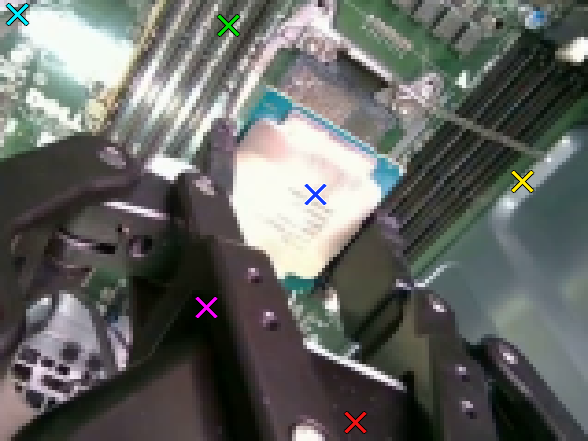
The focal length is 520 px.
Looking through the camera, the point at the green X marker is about 202 mm away.
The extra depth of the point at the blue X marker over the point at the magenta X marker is 65 mm.
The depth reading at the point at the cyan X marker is 165 mm.
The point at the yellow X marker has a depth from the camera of 244 mm.
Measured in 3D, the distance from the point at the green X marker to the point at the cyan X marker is 76 mm.
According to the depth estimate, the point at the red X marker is 79 mm from the camera.
